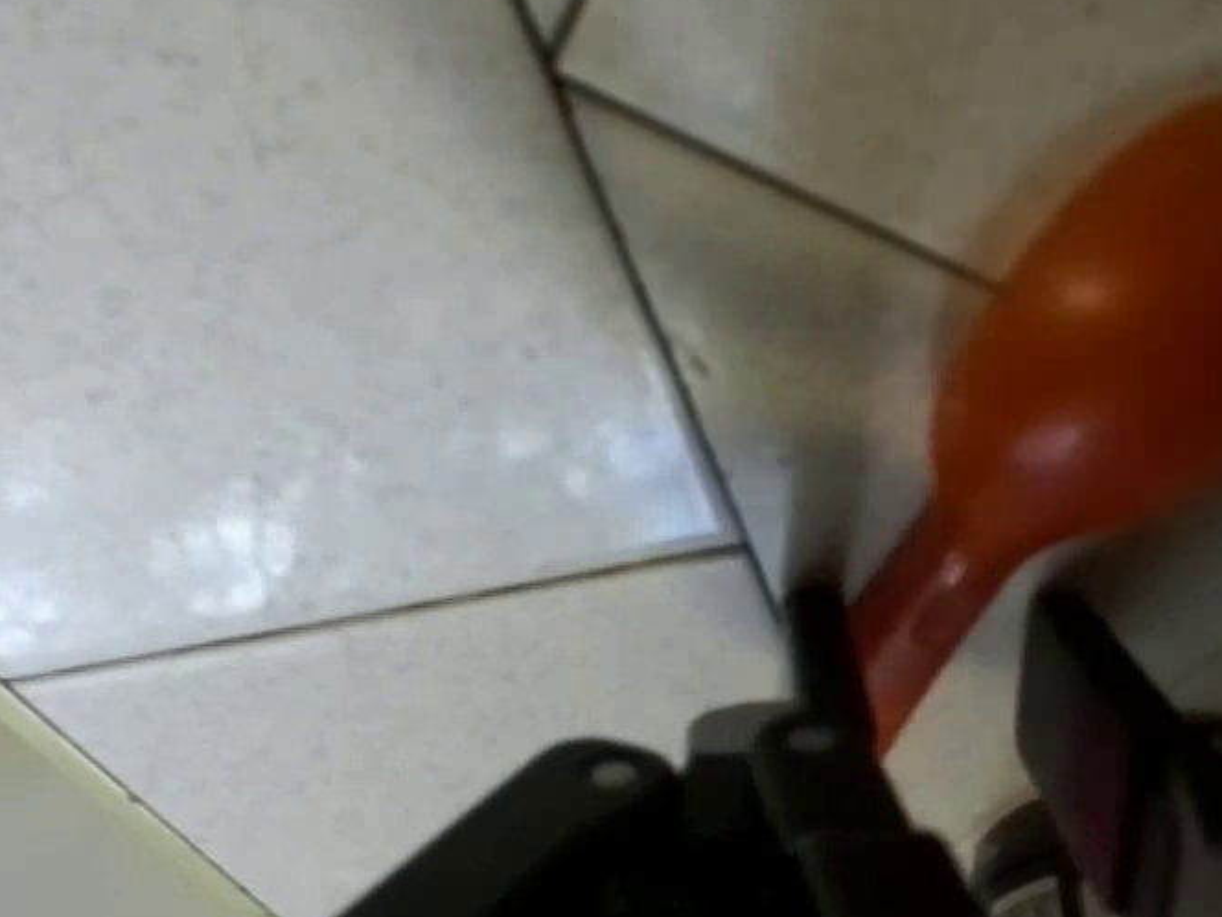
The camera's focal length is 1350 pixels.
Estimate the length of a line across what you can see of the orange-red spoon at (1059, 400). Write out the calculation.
Actual size ≈ 2.8 cm
Endpoints: (975, 318), (1169, 507)
Size in pixels = sqrt((1169 - 975)^2 + (507 - 318)^2) = 271 px
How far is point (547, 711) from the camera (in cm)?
18.8
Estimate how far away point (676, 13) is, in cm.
11.2
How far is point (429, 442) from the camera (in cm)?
14.9
